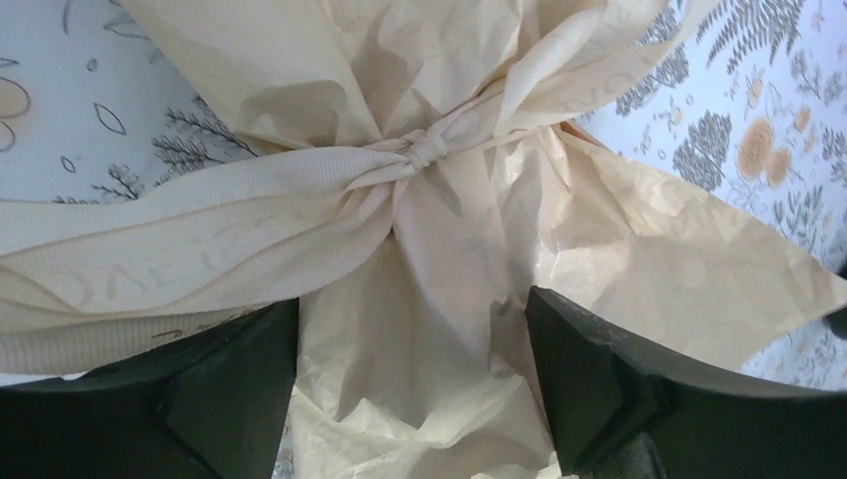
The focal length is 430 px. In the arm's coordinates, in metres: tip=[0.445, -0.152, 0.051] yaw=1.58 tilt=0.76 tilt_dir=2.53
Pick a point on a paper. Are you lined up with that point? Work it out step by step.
Paper: at (448, 205)
Where the gripper would land if lowered straight down: (419, 298)
Offset right in the picture: about 0.005 m
Offset up in the picture: about 0.033 m
Picture right, in the arm's axes = (cos(yaw), sin(yaw)) = (cos(1.58), sin(1.58)) = (-0.009, 1.000)
Picture up, in the arm's axes = (-sin(yaw), cos(yaw)) = (-1.000, -0.009)
Move = offset right * picture right + offset up * picture up = 0.005 * (-0.009, 1.000) + 0.033 * (-1.000, -0.009) = (-0.033, 0.005) m
Goal = tip + move = (0.445, -0.152) + (-0.033, 0.005) = (0.412, -0.147) m
Distance to move = sqrt((-0.033)^2 + 0.005^2) = 0.033 m
Lined up (within 0.02 m)? 0.033 >= 0.02, so no
